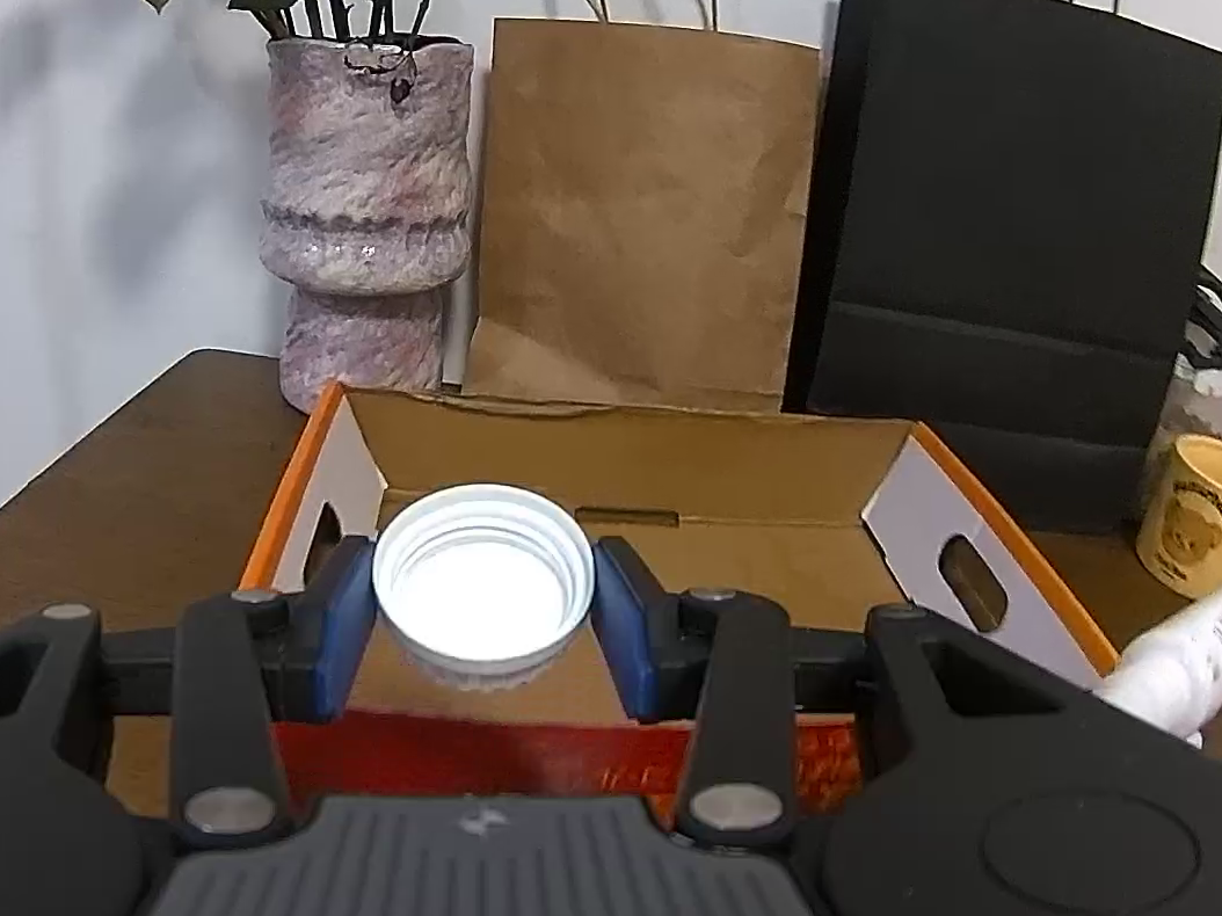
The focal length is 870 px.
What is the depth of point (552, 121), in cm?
52.4
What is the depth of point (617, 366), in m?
0.540
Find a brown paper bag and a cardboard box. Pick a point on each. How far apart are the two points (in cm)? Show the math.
Brown paper bag: pixel (642, 169), depth ≈ 51.0 cm
Cardboard box: pixel (836, 521), depth ≈ 47.1 cm
Difference in the image plane ≈ 23.6 cm
Depth difference = 51.0 − 47.1 = 3.9 cm
Straight-line distance = √(difference in the image plane² + depth difference²) = √(23.6² + 3.9²) = 23.9 cm
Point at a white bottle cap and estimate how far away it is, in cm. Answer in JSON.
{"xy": [481, 573], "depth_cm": 14.4}
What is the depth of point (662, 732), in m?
0.236
